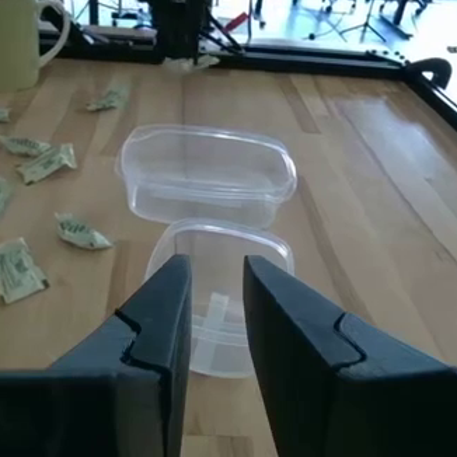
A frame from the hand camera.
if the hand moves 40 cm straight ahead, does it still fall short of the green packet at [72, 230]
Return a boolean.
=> False
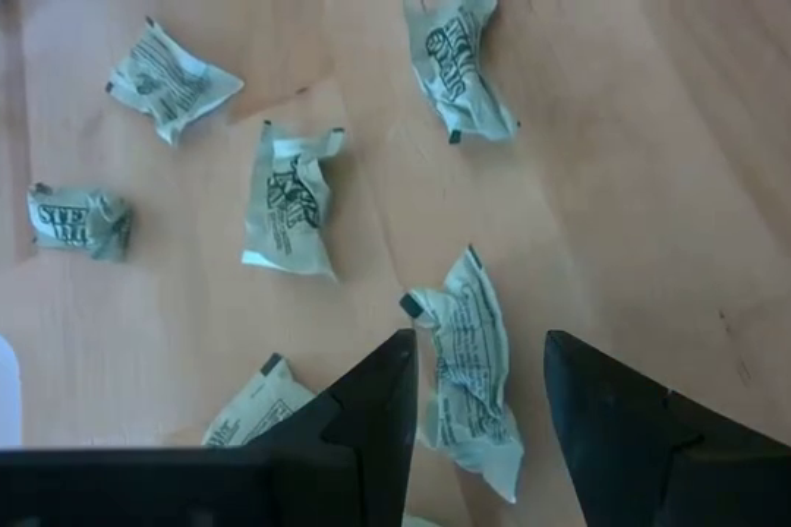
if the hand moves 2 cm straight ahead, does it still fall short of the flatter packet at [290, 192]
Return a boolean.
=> True
